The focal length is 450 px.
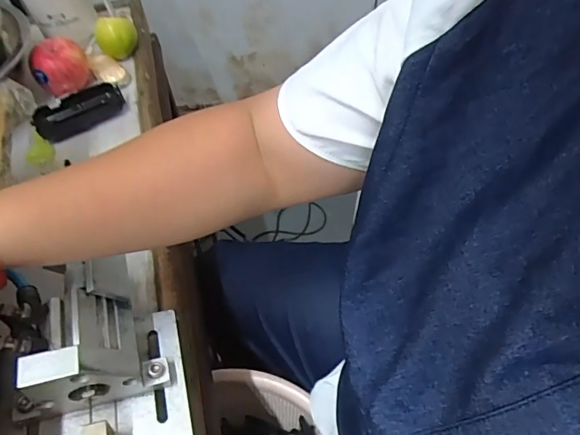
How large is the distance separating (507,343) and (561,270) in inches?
1.54

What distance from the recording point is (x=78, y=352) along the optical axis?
29.6 centimetres

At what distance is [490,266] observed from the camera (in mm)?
203

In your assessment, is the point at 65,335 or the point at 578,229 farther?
the point at 65,335

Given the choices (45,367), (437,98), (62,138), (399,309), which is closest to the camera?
(437,98)

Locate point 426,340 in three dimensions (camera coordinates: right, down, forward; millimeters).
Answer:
(69, 62, 224)

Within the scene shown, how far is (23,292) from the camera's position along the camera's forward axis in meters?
0.327

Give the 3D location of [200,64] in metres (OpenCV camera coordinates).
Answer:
(-0.268, -0.460, 1.343)

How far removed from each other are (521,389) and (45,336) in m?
0.300

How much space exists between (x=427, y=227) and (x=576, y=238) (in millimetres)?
73

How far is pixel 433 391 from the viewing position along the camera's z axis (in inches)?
8.92

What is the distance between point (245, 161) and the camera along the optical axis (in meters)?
0.323

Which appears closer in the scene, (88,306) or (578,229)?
(578,229)

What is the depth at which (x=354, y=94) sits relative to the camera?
334 mm

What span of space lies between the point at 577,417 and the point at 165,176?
0.255m

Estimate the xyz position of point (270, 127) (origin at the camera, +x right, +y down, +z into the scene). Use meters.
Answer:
(-0.014, -0.064, 0.316)

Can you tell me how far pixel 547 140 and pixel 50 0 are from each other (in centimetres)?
65.0

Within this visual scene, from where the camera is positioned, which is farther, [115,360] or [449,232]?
[115,360]

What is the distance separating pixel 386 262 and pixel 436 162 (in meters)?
0.063

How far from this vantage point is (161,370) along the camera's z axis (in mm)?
346

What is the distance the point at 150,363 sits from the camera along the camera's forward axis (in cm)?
34.8

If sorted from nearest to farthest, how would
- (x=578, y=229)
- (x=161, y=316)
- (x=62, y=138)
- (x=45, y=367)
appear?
(x=578, y=229) → (x=45, y=367) → (x=161, y=316) → (x=62, y=138)

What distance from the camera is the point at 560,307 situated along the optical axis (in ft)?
0.589
